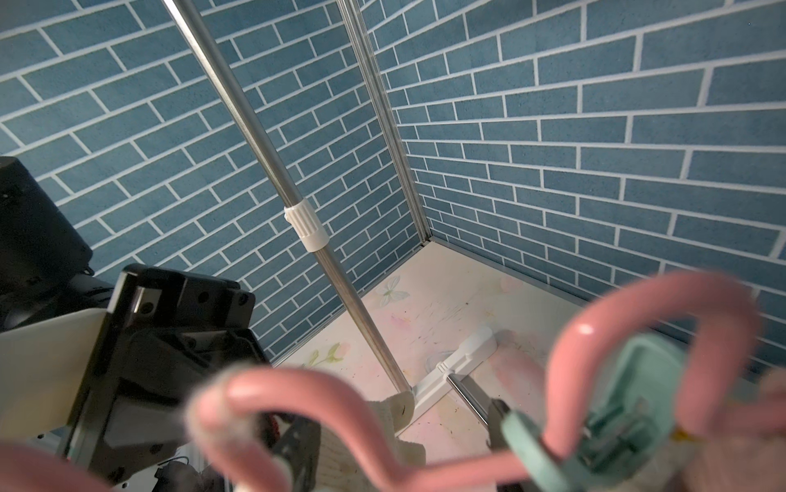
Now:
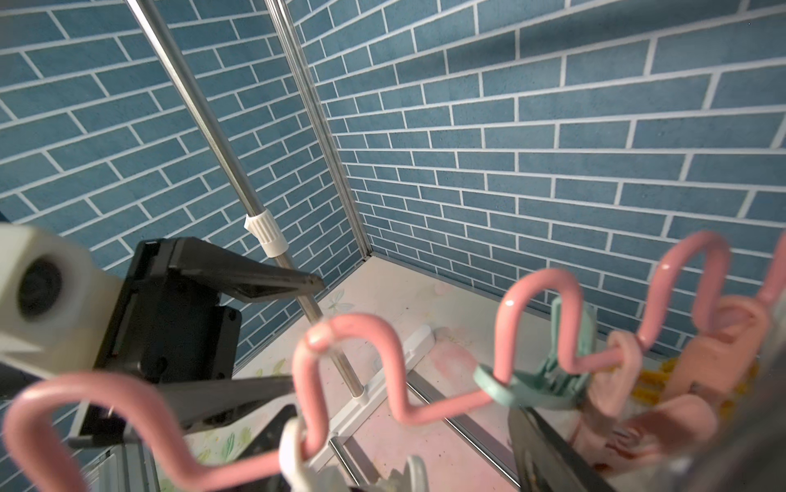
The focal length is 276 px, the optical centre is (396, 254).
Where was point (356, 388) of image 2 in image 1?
[404, 389]
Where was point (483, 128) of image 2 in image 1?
[581, 85]
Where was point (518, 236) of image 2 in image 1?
[620, 229]
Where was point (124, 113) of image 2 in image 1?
[194, 99]
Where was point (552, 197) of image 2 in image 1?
[682, 178]
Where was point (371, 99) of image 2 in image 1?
[435, 62]
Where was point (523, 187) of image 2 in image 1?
[636, 164]
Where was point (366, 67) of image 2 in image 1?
[430, 23]
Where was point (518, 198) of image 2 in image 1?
[626, 179]
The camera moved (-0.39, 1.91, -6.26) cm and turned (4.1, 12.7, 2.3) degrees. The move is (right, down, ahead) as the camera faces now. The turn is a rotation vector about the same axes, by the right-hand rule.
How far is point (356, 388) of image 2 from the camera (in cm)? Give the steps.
Match in image 1: (404, 389)
Lens distortion: small, but non-square pixels can throw off triangulation
Depth: about 49.7 cm
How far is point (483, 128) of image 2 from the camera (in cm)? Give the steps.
Match in image 1: (581, 85)
Lens distortion: small, but non-square pixels can throw off triangulation
Depth: about 49.2 cm
